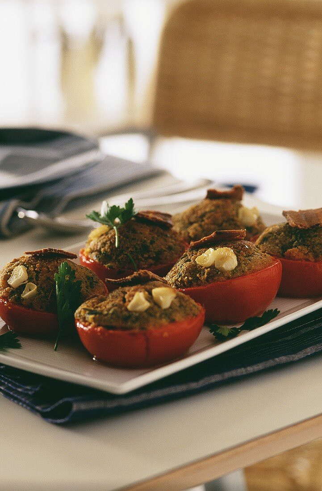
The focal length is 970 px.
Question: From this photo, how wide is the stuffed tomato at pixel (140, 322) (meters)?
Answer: 0.072 metres

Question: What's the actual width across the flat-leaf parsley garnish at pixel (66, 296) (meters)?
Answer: 0.015 metres

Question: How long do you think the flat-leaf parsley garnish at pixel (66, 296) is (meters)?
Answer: 0.053 metres

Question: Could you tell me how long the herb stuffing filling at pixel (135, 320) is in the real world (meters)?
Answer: 0.072 metres

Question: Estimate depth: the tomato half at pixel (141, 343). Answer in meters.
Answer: 0.540 metres

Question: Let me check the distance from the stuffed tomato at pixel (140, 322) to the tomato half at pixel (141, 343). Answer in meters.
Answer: 0.012 metres

